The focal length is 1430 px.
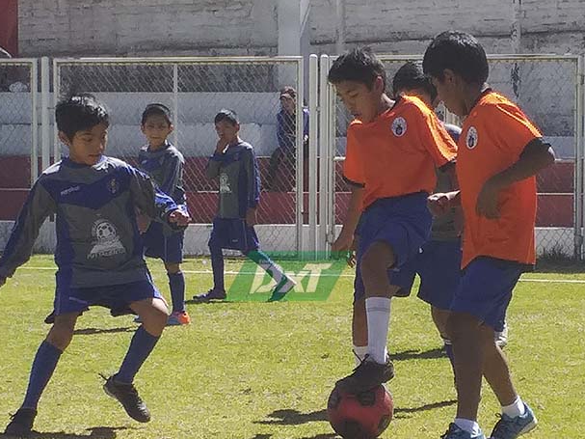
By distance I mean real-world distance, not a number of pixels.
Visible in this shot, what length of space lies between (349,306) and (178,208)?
496 cm

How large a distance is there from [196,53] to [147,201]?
18.1m

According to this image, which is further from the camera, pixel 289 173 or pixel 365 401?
pixel 289 173

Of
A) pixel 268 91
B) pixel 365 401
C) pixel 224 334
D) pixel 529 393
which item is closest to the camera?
pixel 365 401

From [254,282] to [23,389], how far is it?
6.28m

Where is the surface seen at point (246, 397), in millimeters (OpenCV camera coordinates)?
(-242, 934, 7494)

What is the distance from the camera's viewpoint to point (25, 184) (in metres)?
20.0

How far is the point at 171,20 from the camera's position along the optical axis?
2482 centimetres

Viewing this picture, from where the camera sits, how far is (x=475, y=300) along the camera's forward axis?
587 cm

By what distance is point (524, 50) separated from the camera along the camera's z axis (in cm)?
2339

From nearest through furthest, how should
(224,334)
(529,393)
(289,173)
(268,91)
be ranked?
(529,393)
(224,334)
(289,173)
(268,91)

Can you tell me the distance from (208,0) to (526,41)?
5.49 m

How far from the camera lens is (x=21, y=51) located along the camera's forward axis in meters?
25.6

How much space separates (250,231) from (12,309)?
2600 millimetres

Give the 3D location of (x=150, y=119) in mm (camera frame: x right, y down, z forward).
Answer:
(-1078, -763, 10909)

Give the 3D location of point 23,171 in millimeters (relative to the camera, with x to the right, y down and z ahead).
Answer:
(-3786, -678, 20160)

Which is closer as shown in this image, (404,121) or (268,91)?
(404,121)

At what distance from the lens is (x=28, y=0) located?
83.8ft

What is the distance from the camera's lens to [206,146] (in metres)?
20.1

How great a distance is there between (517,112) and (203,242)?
39.9ft

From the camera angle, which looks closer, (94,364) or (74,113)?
(74,113)

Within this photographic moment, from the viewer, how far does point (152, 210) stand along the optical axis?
22.7 feet

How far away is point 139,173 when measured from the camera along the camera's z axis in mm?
6882
